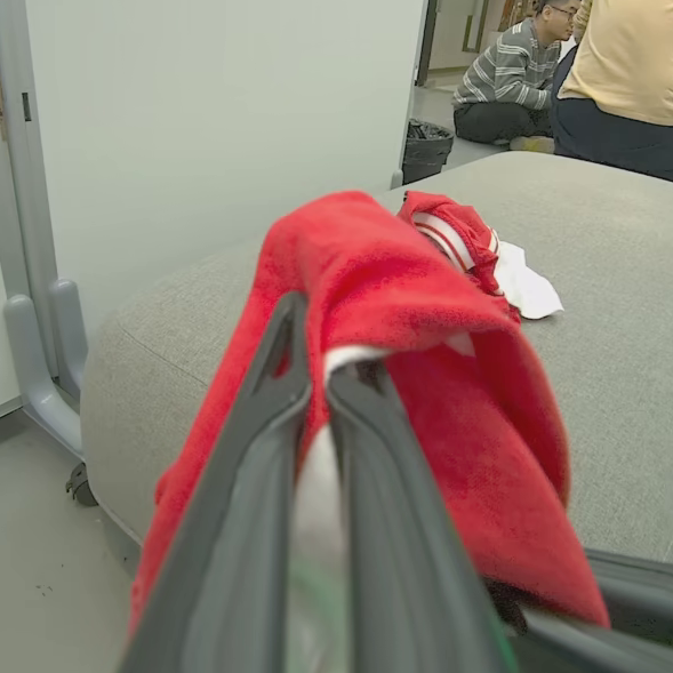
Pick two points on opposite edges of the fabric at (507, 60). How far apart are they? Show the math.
True span ≈ 31.1 cm
Edge pixels: (506, 102), (508, 30)
Span in the image = sqrt((508 - 506)^2 + (102 - 30)^2) = 72 px
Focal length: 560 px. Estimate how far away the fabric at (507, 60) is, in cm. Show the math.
Distance = focal length * true span / span in the image = 560 * 31.1 / 72 = 241.9 cm
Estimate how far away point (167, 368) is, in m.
0.493
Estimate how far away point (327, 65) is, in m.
1.092
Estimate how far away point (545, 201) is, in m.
0.871
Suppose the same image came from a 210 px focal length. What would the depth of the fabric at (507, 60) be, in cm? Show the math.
Distance = focal length * true span / span in the image = 210 * 31.1 / 72 = 90.7 cm
